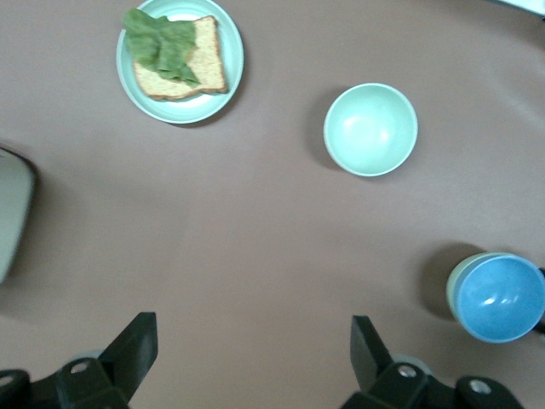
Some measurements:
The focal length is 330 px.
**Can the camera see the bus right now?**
No.

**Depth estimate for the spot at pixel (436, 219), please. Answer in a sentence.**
It's 0.546 m away.

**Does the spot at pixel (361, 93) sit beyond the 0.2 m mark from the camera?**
Yes.

